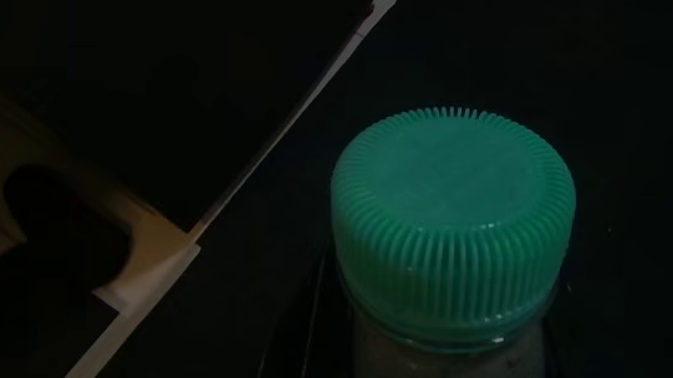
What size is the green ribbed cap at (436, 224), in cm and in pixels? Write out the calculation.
Actual size ≈ 3.1 cm
Edges: (333, 207), (566, 246)
Size in the image = sqrt((566 - 333)^2 + (246 - 207)^2) = 236 px
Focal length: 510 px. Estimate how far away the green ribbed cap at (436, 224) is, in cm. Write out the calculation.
Distance from the camera = focal length * actual size / size in the image = 510 * 3.1 / 236 = 6.7 cm
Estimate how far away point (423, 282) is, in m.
0.06
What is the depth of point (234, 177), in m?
0.59
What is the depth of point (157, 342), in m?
0.53
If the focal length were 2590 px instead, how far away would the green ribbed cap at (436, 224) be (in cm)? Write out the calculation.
Distance from the camera = focal length * actual size / size in the image = 2590 * 3.1 / 236 = 34.0 cm
